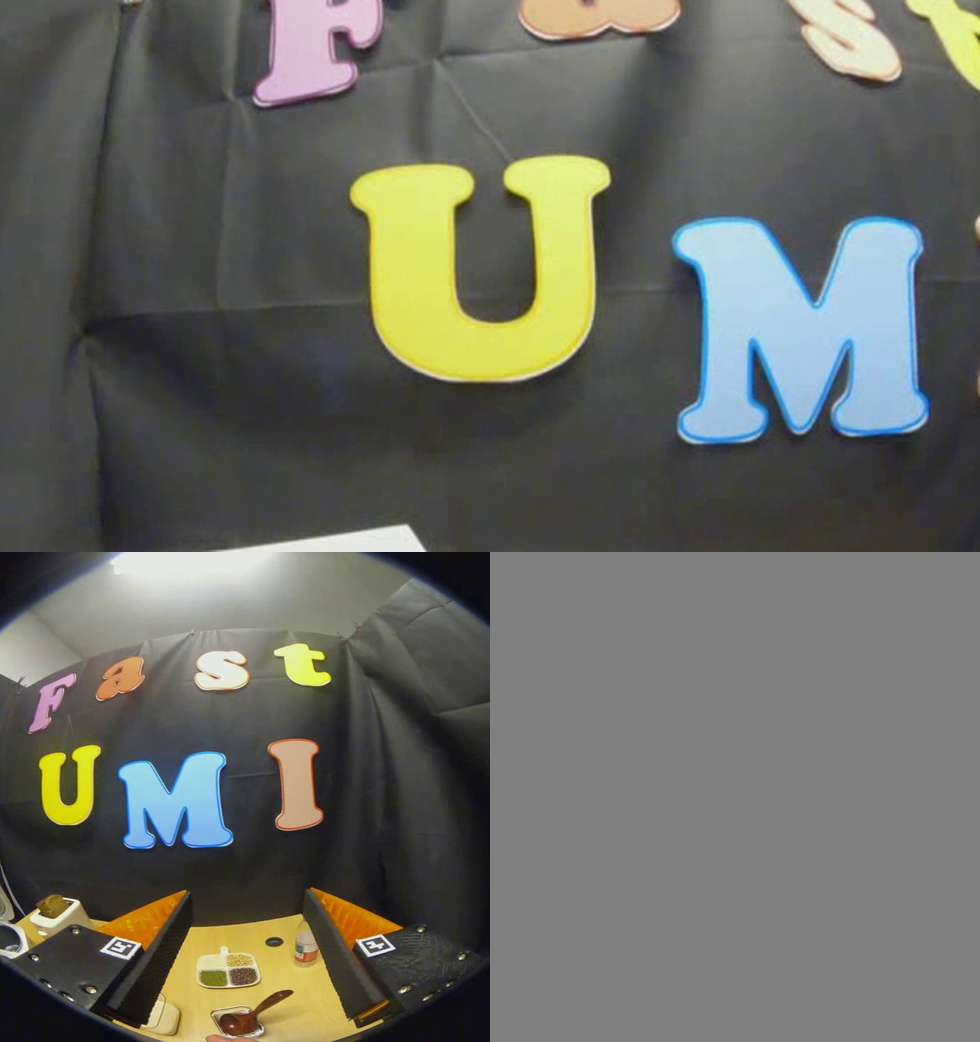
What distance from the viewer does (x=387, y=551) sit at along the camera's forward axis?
1.001 feet

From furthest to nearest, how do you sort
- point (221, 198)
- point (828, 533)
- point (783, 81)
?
point (221, 198) > point (783, 81) > point (828, 533)

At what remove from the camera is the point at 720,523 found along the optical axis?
0.661 metres

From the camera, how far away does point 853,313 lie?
641 millimetres

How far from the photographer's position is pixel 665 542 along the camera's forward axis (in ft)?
2.201

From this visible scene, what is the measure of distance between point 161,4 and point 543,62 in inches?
33.63

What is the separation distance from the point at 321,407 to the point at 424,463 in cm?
17.7

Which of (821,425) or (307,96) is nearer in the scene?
(821,425)

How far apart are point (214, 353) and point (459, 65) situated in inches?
25.46

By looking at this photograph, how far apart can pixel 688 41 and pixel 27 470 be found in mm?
1278

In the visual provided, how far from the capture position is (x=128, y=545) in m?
0.756

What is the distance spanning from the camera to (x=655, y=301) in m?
0.723

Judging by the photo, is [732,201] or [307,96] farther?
[307,96]

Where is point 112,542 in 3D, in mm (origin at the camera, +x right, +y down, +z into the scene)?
(-679, 551, 762)

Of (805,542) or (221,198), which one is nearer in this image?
(805,542)

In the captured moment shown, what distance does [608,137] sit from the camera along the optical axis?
2.560ft

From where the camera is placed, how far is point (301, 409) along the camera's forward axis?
759 mm

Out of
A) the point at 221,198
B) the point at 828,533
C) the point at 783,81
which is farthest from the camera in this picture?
the point at 221,198

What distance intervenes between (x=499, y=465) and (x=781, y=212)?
544 mm

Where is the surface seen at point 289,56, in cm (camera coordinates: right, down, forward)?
(-32.7, -45.6, 89.6)

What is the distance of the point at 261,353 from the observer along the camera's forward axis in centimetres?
78.2

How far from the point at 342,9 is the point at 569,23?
1.307 ft

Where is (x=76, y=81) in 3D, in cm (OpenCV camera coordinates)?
(-76.3, -47.5, 83.0)
